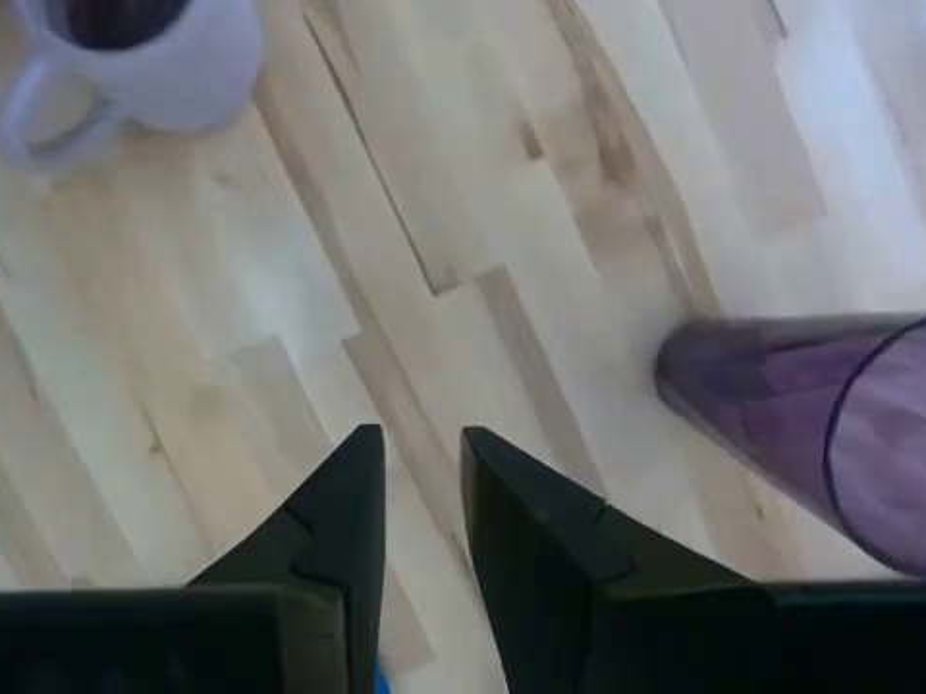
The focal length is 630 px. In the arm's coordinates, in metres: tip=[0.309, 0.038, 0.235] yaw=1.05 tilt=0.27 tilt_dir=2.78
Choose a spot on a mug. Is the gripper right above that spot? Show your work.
Mug: at (172, 83)
Spot straight below the gripper: (412, 339)
Gap right in the image ≈ -0.106 m
Gap up in the image ≈ 0.118 m
Image right, in the arm's axes = (cos(yaw), sin(yaw)) = (cos(1.05), sin(1.05)) = (0.498, 0.867)
Image up, in the arm's axes = (-sin(yaw), cos(yaw)) = (-0.867, 0.498)
Move = gap right × image right + gap up × image up = -0.106 × (0.498, 0.867) + 0.118 × (-0.867, 0.498) = (-0.155, -0.033) m
Target = tip + move = (0.309, 0.038) + (-0.155, -0.033) = (0.154, 0.005) m
Length of the move = √((-0.155)² + (-0.033)²) = 0.158 m
Lined up (within 0.02 m)? 0.158 ≥ 0.02, so no
